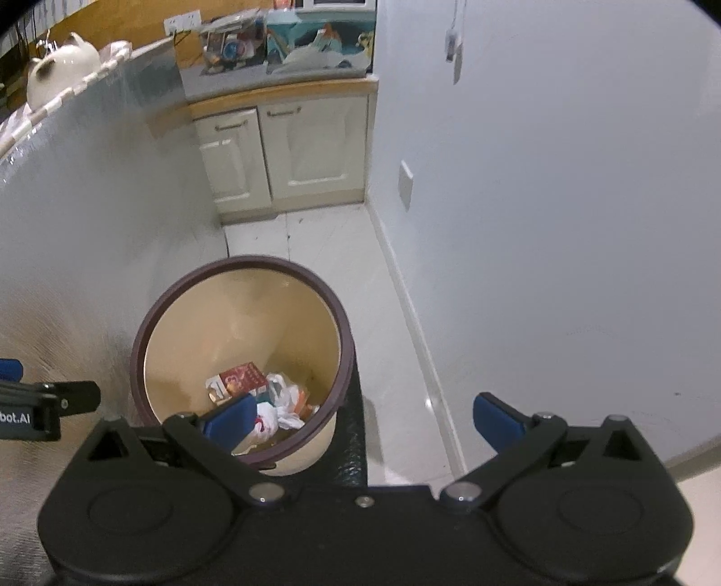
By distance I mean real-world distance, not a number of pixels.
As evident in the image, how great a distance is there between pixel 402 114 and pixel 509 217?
48.6 cm

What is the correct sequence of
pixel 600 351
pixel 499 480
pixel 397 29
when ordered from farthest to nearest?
pixel 397 29 → pixel 600 351 → pixel 499 480

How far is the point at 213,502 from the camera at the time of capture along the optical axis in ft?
0.159

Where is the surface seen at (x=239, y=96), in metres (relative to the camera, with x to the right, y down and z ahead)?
(-0.379, -0.634, 0.786)

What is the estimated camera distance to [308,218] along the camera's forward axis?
1.204 metres

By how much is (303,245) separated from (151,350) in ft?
2.771

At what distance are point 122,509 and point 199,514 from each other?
0.052ft

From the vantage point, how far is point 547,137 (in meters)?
0.299

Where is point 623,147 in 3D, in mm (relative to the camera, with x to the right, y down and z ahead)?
(222, -144, 203)

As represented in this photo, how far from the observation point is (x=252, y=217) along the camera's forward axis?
1.174 metres

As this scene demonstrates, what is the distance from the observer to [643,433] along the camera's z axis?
0.220m

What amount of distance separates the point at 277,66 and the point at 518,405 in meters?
1.068

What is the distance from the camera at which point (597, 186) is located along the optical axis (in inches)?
9.84

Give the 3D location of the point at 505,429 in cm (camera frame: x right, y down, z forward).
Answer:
(4.7, 4.0, 10.3)

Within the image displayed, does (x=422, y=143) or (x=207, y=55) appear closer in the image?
(x=422, y=143)

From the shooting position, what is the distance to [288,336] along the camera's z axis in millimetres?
483

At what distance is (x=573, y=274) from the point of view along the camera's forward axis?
313mm

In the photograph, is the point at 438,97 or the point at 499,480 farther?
the point at 438,97

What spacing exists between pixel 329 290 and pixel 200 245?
615mm

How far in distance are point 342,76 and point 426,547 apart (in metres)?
1.107

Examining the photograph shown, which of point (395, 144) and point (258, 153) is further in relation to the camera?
point (258, 153)

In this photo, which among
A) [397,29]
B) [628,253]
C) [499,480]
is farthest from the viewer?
[397,29]

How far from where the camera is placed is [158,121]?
1.774 ft
